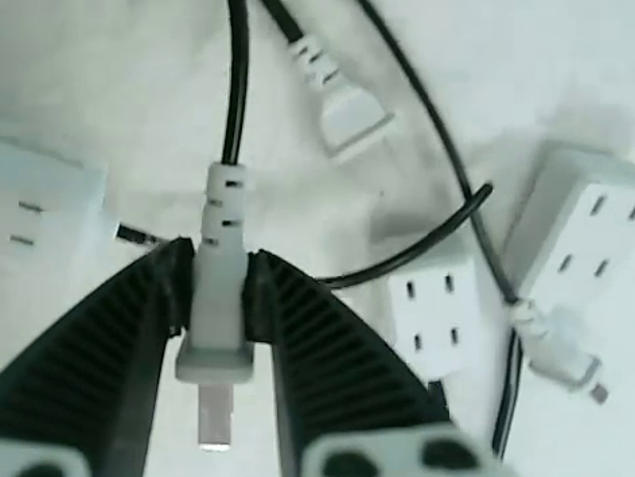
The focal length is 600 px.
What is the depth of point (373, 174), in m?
0.198
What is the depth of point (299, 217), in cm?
20.1
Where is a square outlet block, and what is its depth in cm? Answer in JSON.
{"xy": [593, 204], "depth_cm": 18.2}
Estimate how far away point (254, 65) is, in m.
0.182
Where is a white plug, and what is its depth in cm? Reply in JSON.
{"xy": [351, 116], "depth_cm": 19.0}
